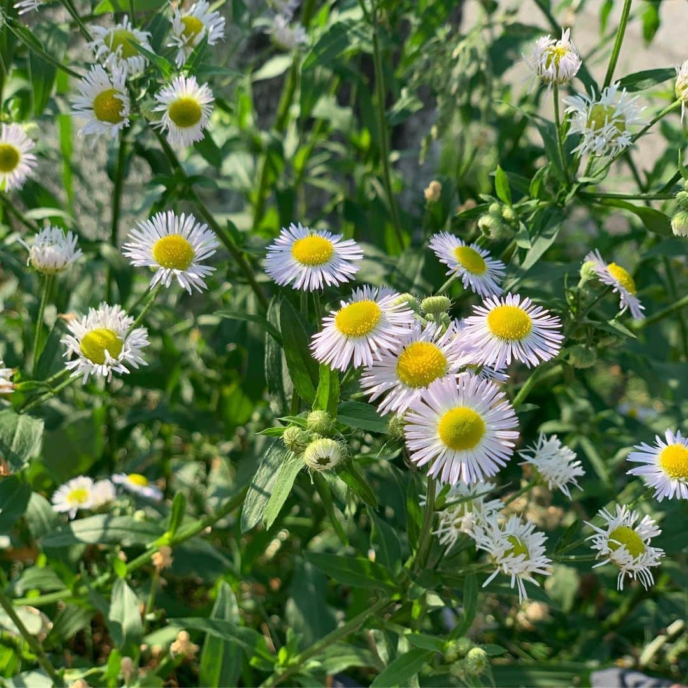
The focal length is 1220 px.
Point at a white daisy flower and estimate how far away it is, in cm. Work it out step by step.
Location: (462, 429)
Edge pixels: (404, 433), (516, 425)
Span in the image = sqrt((516 - 404)^2 + (433 - 425)^2) = 112 px
Real span ≈ 2.1 cm
Depth = focal length * real span / span in the image = 1220 * 2.1 / 112 = 22.9 cm
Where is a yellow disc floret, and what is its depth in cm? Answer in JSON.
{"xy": [461, 428], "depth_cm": 22.6}
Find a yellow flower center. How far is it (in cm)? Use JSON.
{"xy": [420, 364], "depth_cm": 23.1}
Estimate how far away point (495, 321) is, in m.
0.246
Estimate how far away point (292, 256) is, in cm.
26.3
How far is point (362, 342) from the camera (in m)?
0.237
